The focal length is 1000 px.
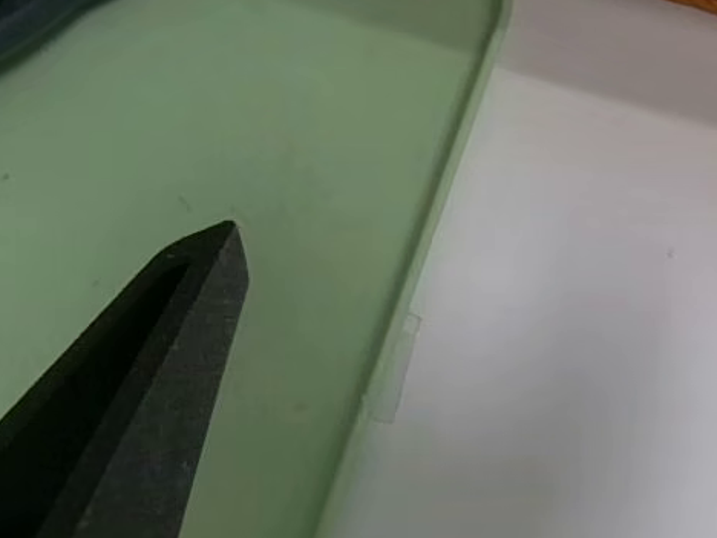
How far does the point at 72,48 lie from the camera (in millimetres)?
306

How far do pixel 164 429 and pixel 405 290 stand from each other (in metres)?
0.173

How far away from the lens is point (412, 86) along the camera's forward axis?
29.7cm

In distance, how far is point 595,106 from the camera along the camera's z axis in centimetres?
29.5

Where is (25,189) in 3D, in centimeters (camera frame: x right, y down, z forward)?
(-8.7, -2.1, 28.7)

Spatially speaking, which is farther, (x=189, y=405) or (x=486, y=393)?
(x=486, y=393)

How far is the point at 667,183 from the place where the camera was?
28.2 cm

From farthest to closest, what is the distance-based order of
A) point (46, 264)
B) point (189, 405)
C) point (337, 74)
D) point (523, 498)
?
point (337, 74) → point (46, 264) → point (523, 498) → point (189, 405)

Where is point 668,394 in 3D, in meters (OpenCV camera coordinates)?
(0.083, 0.033, 0.255)

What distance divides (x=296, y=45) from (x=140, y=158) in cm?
5.7

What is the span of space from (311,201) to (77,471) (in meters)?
0.202

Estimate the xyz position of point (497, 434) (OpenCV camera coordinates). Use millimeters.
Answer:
(36, 43, 254)

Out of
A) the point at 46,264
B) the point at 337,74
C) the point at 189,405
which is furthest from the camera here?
the point at 337,74

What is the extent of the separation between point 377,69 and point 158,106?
0.206 feet

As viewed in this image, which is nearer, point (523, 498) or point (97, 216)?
point (523, 498)

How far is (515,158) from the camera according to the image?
0.288m

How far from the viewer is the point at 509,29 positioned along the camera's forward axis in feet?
1.009

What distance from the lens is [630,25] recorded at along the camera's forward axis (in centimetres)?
30.7

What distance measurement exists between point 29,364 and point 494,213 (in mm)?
127

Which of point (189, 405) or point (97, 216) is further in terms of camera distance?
point (97, 216)

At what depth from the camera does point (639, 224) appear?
10.92 inches

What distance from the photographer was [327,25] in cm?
30.7

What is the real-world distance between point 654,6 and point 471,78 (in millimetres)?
68
